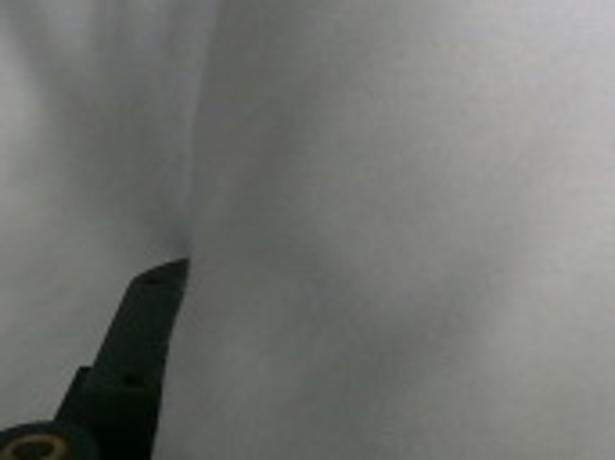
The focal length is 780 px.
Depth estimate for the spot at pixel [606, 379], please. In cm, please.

6.5 cm

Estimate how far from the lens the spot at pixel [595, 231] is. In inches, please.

2.7 in

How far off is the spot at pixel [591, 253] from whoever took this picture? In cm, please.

6.7 cm

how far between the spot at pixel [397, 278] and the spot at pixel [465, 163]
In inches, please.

0.5 in

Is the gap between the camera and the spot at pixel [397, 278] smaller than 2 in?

Nope

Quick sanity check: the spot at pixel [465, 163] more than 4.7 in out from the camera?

Nope

